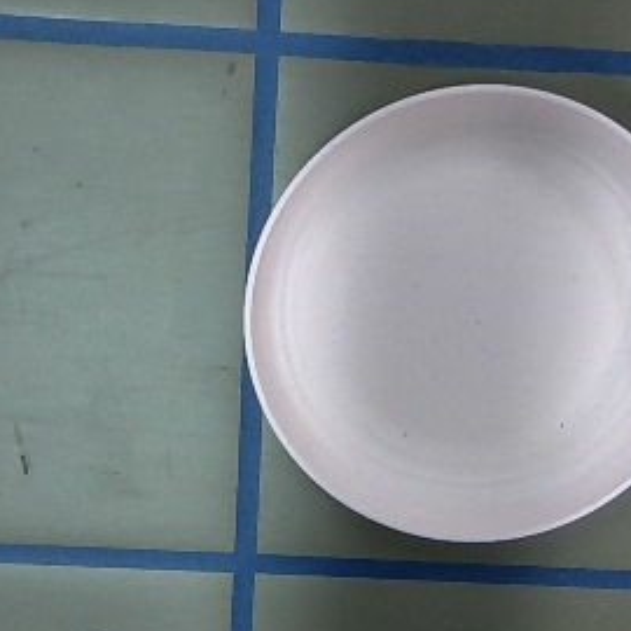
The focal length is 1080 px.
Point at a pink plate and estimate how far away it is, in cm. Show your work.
Position in the image: (482, 274)
Edges: (480, 87), (480, 541)
Apparent span = 541 − 87 = 454 px
Actual span ≈ 20.0 cm
Distance = focal length × actual span / apparent span = 1080 × 20.0 / 454 = 47.6 cm
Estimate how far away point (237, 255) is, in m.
0.474
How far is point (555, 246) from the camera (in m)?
0.471
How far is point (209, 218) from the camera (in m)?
0.470
